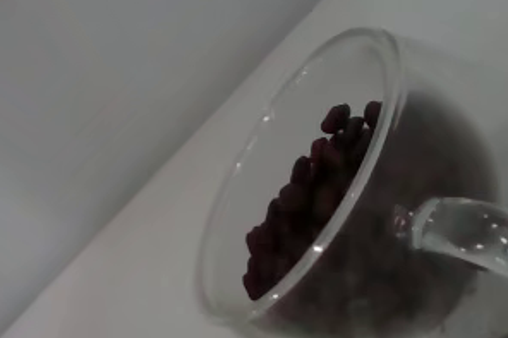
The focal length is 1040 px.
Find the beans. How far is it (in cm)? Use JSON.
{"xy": [311, 191], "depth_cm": 29.8}
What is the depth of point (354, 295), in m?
0.256
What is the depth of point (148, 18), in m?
0.579
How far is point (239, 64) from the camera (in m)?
0.594
